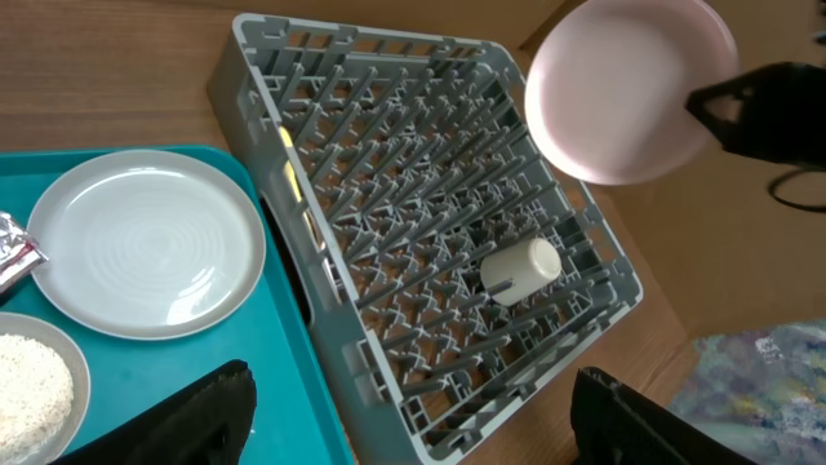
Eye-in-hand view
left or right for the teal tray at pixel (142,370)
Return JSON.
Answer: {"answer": "left"}
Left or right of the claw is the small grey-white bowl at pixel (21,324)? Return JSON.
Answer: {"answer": "left"}
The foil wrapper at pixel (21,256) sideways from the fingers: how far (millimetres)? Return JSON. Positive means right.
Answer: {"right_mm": -288}
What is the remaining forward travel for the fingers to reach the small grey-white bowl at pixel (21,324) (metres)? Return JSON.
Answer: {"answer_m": 0.165}
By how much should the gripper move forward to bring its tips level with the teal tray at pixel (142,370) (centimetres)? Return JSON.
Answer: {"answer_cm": 19.1}
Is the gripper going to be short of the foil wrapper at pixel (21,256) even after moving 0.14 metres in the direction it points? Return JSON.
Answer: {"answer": true}
